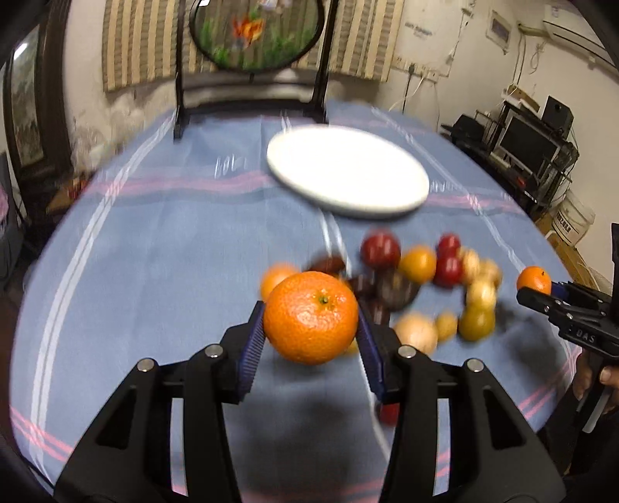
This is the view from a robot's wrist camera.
* **camera range to the blue-clothed desk near 154,271 (cm):** 20
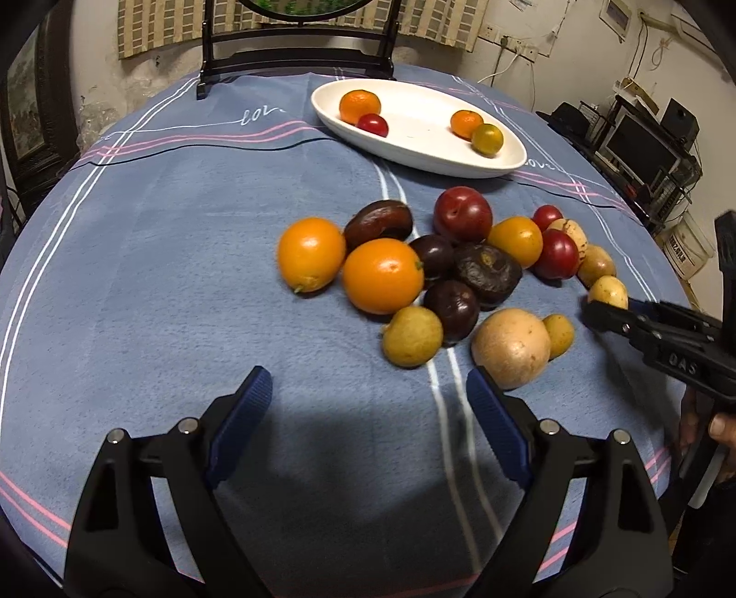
* **camera range to pixel 390,448 (cm):** 11
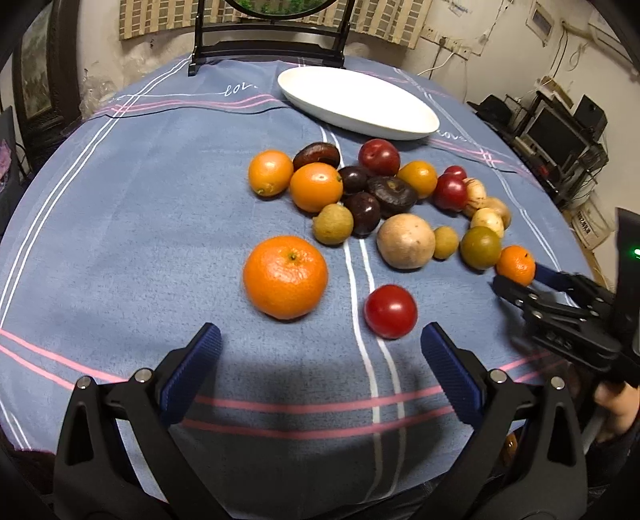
* **camera range to the larger mandarin near 285,276 (cm):** 12
